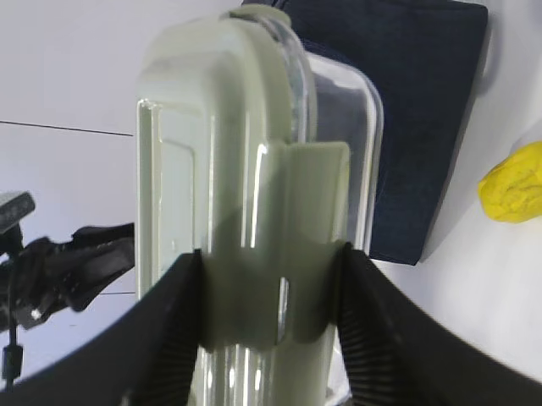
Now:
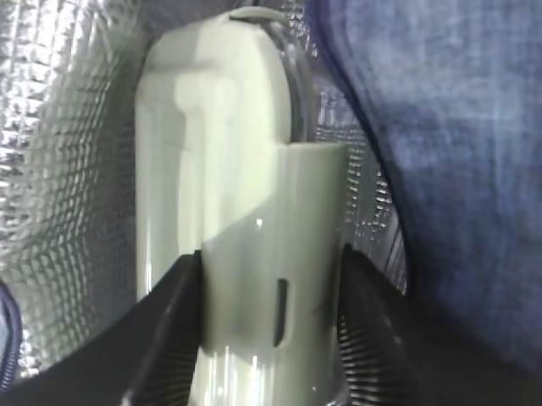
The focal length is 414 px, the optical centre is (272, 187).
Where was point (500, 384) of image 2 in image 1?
on the gripper
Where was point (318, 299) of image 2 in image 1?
moved
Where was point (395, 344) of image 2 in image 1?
on the gripper
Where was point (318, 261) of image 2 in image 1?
moved
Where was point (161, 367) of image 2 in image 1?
on the gripper
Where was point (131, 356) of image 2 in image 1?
on the gripper
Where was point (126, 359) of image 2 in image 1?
on the gripper
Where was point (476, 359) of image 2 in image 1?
on the gripper
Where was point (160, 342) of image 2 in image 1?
on the gripper
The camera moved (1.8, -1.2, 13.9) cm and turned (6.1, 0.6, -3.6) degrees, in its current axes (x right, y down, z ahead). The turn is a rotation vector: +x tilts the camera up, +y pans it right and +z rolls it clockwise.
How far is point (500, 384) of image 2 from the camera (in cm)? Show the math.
In image 1: it moves with the camera, so can't triangulate
Depth ~ 5.9 cm
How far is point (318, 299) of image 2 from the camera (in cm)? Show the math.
In image 1: it moved, so can't triangulate
Depth ~ 10.5 cm
